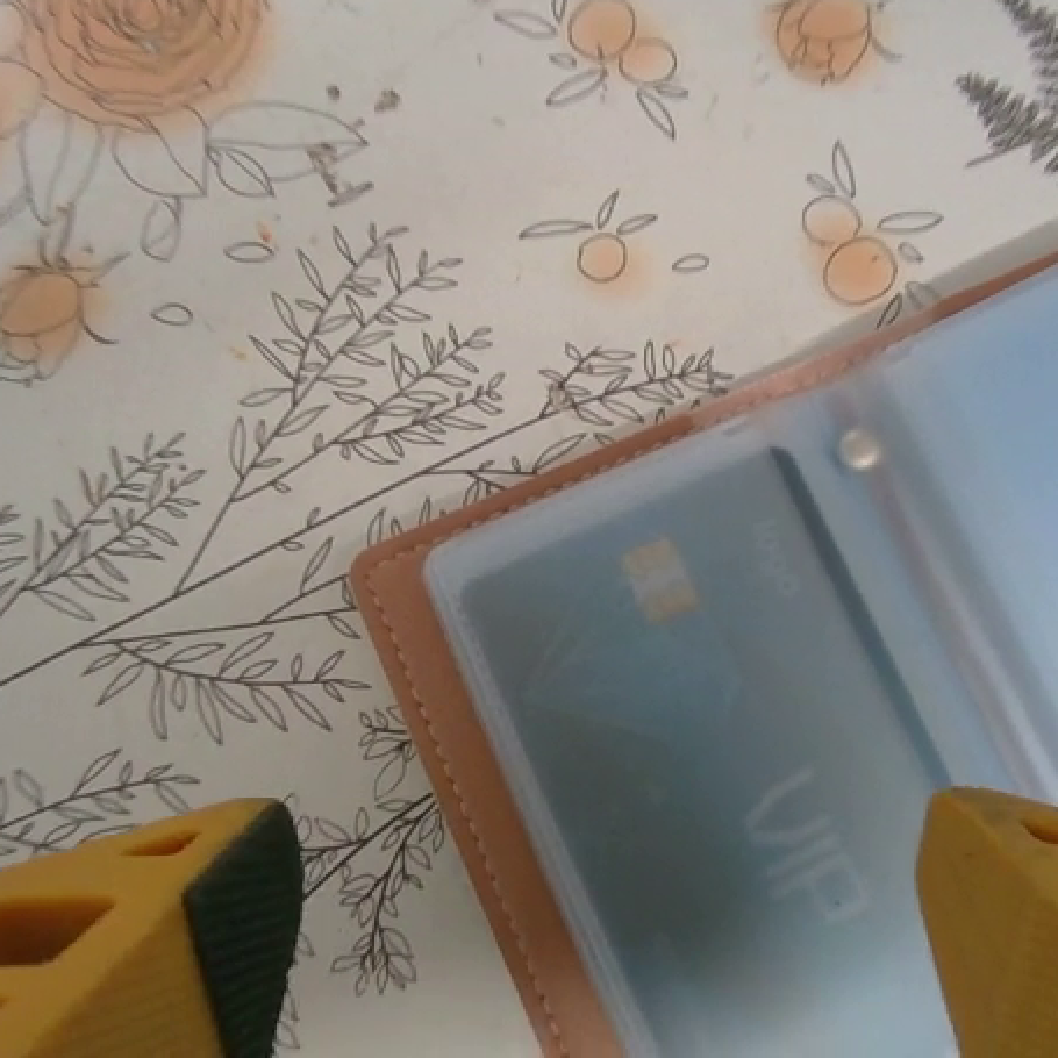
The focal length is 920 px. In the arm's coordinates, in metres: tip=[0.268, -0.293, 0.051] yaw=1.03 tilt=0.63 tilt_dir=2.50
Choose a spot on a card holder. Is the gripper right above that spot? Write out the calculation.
Card holder: at (694, 684)
Going straight down, the gripper lands at: (590, 795)
Gap right in the picture ≈ 0.015 m
Gap up in the picture ≈ 0.015 m
Picture right, in the arm's axes = (cos(yaw), sin(yaw)) = (cos(1.03), sin(1.03)) = (0.515, 0.857)
Picture up, in the arm's axes = (-sin(yaw), cos(yaw)) = (-0.857, 0.515)
Move = gap right × picture right + gap up × picture up = 0.015 × (0.515, 0.857) + 0.015 × (-0.857, 0.515) = (-0.005, 0.021) m
New position = tip + move = (0.268, -0.293) + (-0.005, 0.021) = (0.263, -0.272) m
Length of the move = √((-0.005)² + 0.021²) = 0.022 m
Lined up (within 0.02 m)? 0.022 ≥ 0.02, so no
